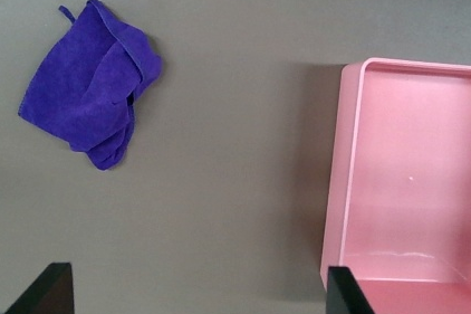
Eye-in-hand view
Q: Where do I need to move, side to side and up and down, to be pointing at the cloth @ 87,84? I need it in metres.
A: left: 0.162; up: 0.057
Q: From the fingertips, how far forward (along the gripper axis) is the cloth @ 87,84? I need it in metres. Digits only.
A: 0.372
